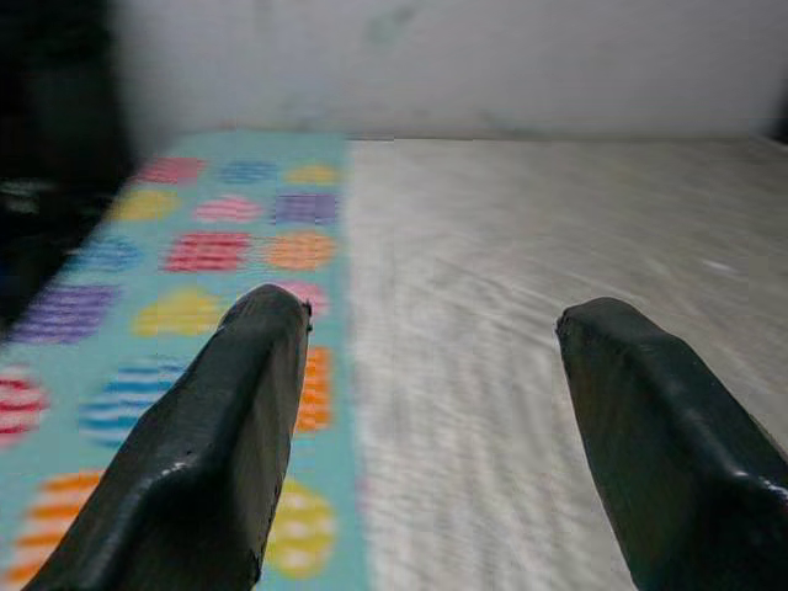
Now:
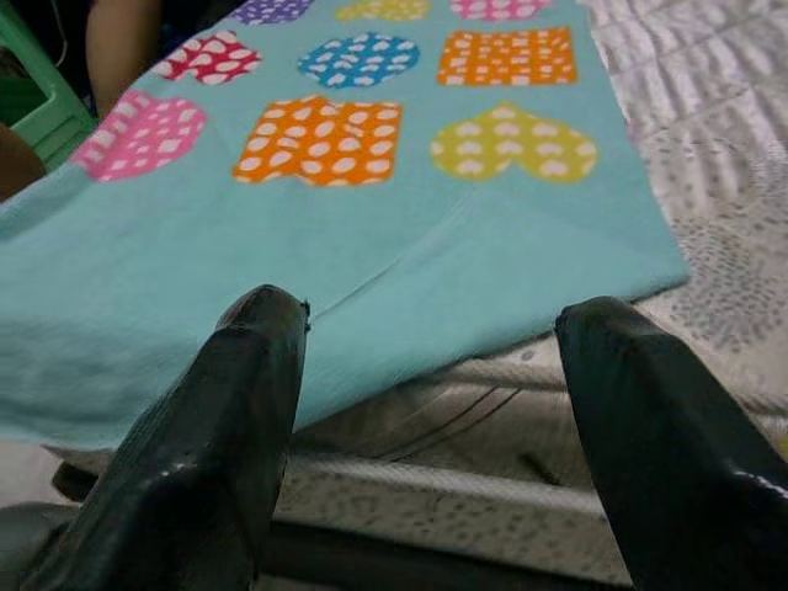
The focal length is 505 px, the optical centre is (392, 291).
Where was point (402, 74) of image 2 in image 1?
hidden
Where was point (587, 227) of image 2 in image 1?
out of view
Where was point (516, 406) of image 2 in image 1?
out of view
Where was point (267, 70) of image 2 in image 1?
[47, 425]
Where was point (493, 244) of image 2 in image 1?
out of view
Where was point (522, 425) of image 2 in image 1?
out of view
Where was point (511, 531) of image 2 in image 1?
out of view
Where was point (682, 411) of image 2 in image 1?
on the gripper
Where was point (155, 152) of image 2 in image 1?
out of view
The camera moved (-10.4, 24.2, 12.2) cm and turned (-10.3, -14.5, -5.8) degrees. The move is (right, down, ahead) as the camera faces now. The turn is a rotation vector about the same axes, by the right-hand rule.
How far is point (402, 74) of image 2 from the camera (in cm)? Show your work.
Same point in image 1: hidden, so can't triangulate
Depth ≈ 50.7 cm
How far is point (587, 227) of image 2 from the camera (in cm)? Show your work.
Same point in image 1: out of view, so can't triangulate
Depth ≈ 32.6 cm
